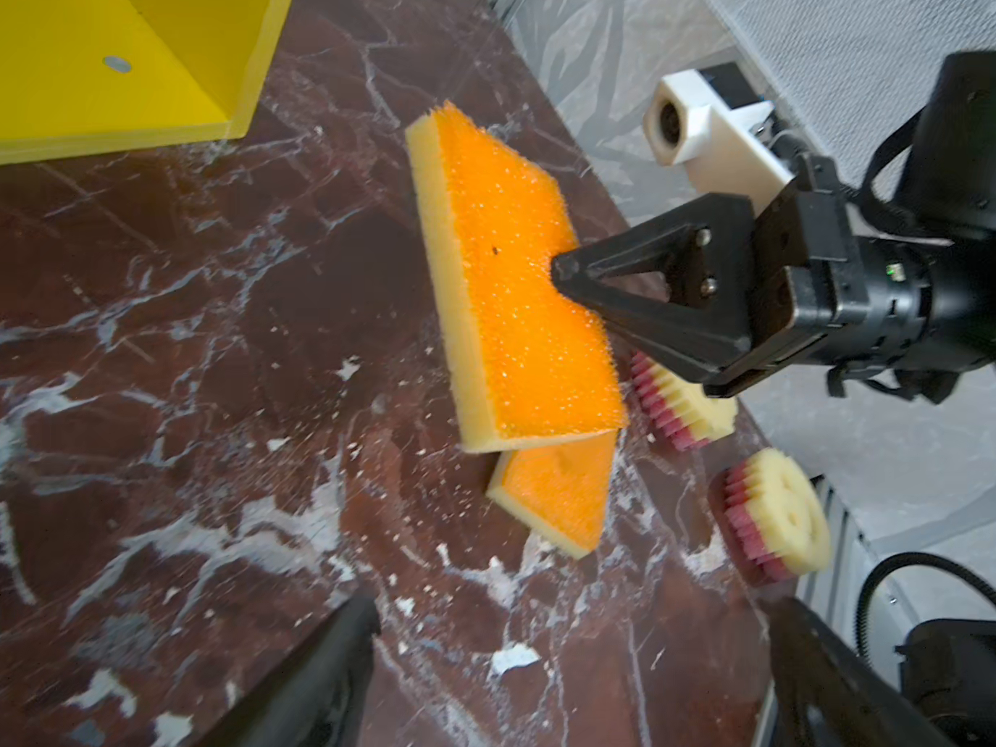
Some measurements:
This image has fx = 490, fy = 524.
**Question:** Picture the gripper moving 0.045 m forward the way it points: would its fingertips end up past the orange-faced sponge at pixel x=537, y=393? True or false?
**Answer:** False

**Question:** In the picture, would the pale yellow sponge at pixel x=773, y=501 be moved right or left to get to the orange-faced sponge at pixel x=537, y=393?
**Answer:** Left

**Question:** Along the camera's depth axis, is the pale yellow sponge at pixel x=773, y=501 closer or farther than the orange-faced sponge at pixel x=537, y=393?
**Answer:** Farther

